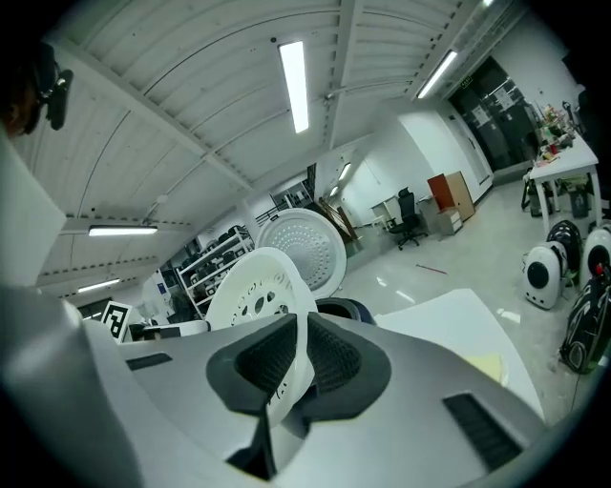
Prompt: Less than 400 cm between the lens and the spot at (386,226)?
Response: Yes.

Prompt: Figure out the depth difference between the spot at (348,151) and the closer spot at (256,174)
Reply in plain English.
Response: The spot at (348,151) sits 78 cm further back.

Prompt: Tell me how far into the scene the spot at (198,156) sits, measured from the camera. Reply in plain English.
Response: About 160 cm from the camera.

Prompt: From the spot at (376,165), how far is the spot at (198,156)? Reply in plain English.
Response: Roughly 401 cm in a straight line.

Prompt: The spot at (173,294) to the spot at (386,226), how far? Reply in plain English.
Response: Around 741 cm, point to point.

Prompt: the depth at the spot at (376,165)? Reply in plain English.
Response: 339 cm or so.

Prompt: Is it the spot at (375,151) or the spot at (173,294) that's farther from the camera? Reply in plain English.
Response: That's the spot at (173,294).

